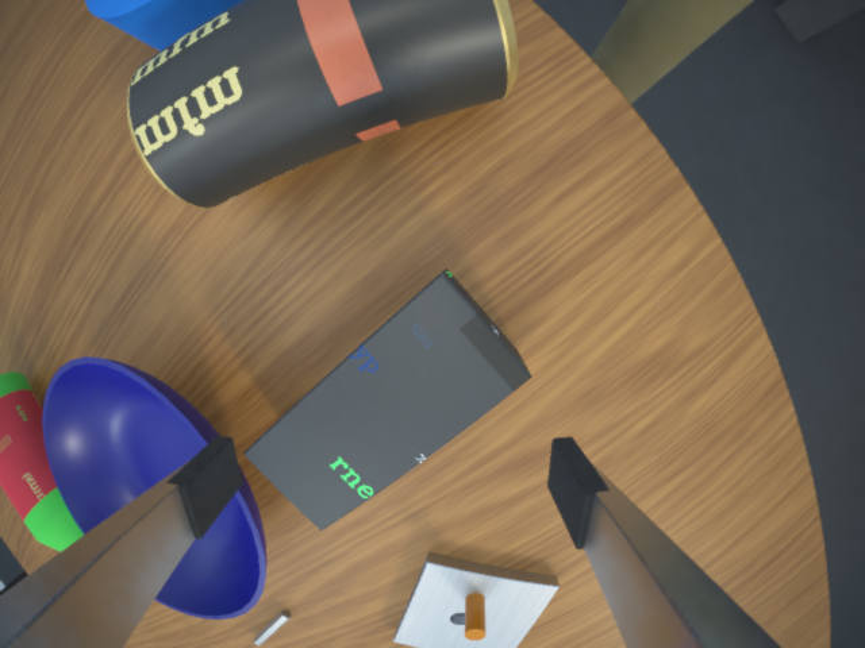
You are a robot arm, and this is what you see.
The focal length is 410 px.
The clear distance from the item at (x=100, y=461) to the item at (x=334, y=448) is 0.9 centimeters.
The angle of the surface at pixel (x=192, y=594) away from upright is 29°.
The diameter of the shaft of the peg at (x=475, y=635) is 1.0 centimeters.
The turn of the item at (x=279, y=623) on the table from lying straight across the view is 54°.
